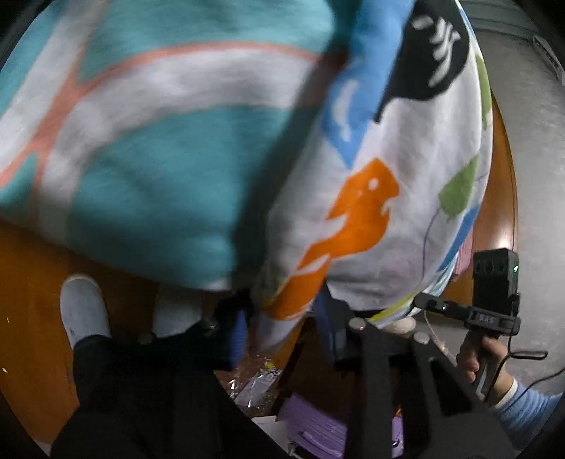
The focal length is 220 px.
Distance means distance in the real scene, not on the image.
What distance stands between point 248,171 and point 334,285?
75 millimetres

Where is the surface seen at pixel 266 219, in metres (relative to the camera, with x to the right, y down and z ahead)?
(-0.005, -0.004, 0.067)

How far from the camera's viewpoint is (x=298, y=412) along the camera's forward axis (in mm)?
768

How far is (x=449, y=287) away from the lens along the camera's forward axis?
0.737 meters

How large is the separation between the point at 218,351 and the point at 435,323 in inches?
43.34

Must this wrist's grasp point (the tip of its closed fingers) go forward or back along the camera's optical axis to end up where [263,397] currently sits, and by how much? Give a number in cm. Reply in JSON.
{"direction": "forward", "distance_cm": 68.4}

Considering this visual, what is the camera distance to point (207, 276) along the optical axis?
0.076 metres

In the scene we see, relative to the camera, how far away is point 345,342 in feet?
0.243

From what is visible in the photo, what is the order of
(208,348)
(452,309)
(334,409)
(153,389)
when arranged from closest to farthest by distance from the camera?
(153,389) < (208,348) < (452,309) < (334,409)

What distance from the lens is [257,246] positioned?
0.074 m

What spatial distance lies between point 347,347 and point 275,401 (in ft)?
3.772

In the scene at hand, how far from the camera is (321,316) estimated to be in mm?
91

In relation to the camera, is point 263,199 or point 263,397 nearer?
point 263,199

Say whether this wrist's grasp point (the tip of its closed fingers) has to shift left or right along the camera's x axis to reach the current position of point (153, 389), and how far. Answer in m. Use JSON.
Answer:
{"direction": "left", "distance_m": 0.043}

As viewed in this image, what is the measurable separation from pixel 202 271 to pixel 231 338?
0.028m

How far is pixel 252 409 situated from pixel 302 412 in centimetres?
24.2

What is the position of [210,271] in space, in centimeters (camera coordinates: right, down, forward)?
(-2.6, 1.5, 7.5)

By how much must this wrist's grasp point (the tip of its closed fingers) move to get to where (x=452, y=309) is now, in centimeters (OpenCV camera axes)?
(20.3, 5.9, 5.5)

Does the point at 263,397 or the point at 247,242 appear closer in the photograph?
the point at 247,242

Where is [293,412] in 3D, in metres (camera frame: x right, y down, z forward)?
(0.055, 0.887, 0.780)

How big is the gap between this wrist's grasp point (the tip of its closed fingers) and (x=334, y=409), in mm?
967

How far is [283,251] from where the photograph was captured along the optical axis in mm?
64

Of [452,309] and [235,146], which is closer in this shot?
[235,146]

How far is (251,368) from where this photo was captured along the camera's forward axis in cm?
71.9

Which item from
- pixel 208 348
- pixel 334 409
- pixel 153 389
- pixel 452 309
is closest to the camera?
pixel 153 389

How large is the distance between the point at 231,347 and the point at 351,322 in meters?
0.049

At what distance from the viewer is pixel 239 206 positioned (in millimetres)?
61
